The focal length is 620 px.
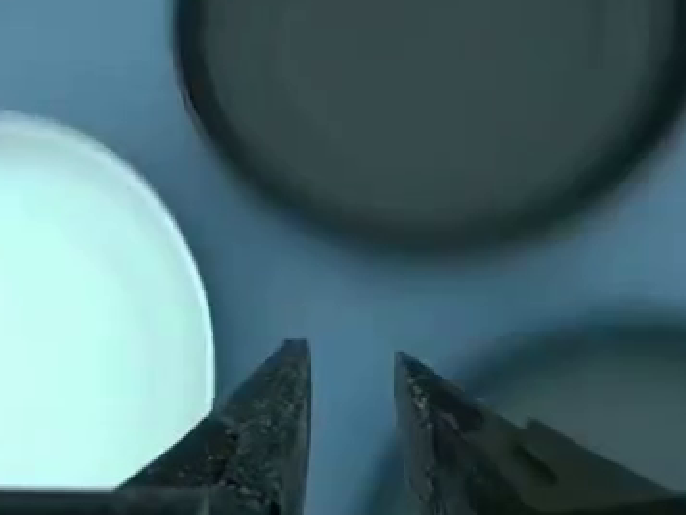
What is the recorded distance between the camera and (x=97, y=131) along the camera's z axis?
257 mm

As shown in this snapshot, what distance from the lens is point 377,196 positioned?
239 millimetres

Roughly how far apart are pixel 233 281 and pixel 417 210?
0.253 ft

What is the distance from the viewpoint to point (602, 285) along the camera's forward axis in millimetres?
238

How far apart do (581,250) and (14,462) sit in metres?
0.23

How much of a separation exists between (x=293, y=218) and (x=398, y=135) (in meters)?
0.05

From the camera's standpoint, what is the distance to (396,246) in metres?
0.23

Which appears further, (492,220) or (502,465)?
(492,220)

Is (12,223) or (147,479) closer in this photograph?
(147,479)

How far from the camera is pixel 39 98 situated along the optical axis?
0.26m

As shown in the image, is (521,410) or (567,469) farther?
(521,410)

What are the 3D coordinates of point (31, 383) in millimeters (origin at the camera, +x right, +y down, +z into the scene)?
(-127, 51, 242)

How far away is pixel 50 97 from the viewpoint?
0.26 metres

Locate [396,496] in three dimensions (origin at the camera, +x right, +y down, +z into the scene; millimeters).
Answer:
(19, 88, 232)

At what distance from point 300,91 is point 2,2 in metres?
0.14

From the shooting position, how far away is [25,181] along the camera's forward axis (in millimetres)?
247

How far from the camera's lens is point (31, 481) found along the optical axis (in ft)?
0.77

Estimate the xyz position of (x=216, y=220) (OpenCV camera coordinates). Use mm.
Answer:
(-52, -15, 249)

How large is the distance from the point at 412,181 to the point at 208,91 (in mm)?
87

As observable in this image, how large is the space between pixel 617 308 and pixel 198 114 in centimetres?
17.1

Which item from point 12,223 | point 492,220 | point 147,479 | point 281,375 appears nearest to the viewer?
point 147,479

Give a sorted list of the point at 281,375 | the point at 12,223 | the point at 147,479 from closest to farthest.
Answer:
the point at 147,479 → the point at 281,375 → the point at 12,223

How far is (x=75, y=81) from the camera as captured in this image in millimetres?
260
